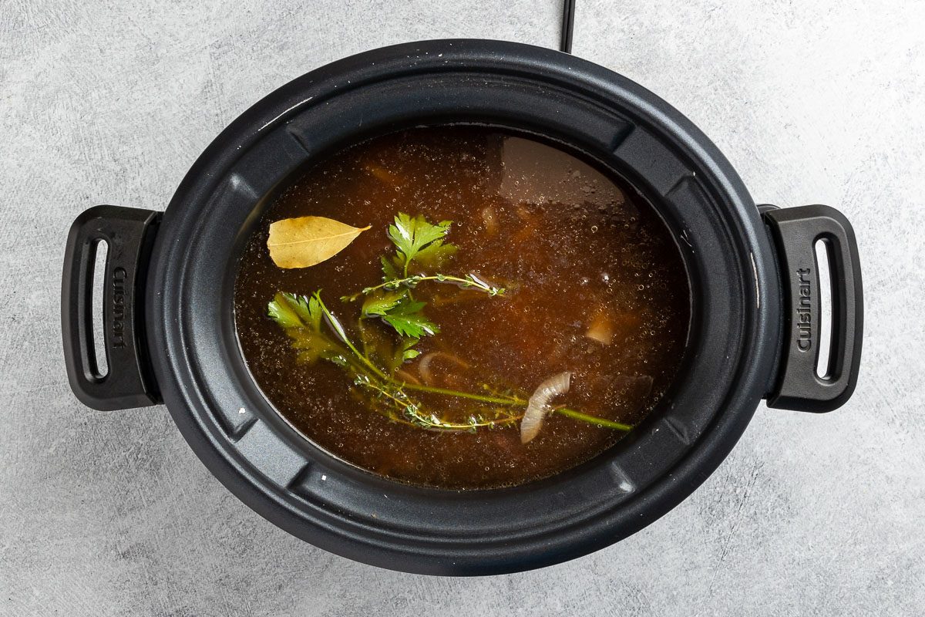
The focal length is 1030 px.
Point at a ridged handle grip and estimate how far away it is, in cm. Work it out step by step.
Location: (808, 307)
Edges: (814, 205), (819, 411)
Size in pixels = √((819 - 814)² + (411 - 205)²) = 206 px
Real size ≈ 11.5 cm
Depth = focal length · real size / size in pixels = 1030 · 11.5 / 206 = 57.5 cm
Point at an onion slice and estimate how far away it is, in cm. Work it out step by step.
Location: (542, 404)
Edges: (521, 442), (565, 371)
Size in pixels = √((565 - 521)² + (442 - 371)²) = 84 px
Real size ≈ 4.9 cm
Depth = focal length · real size / size in pixels = 1030 · 4.9 / 84 = 60.1 cm
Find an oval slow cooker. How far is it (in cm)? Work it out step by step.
Location: (450, 523)
Edges: (62, 311), (861, 306)
Size in pixels = √((861 - 62)² + (311 - 306)²) = 799 px
Real size ≈ 45.0 cm
Depth = focal length · real size / size in pixels = 1030 · 45.0 / 799 = 58.0 cm
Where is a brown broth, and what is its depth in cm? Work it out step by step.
Location: (505, 337)
Edges: (235, 300), (686, 300)
Size in pixels = 686 - 235 = 451 px
Real size ≈ 26.4 cm
Depth = focal length · real size / size in pixels = 1030 · 26.4 / 451 = 60.3 cm
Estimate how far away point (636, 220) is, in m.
0.598
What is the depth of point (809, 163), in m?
0.681
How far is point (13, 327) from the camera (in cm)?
69.4
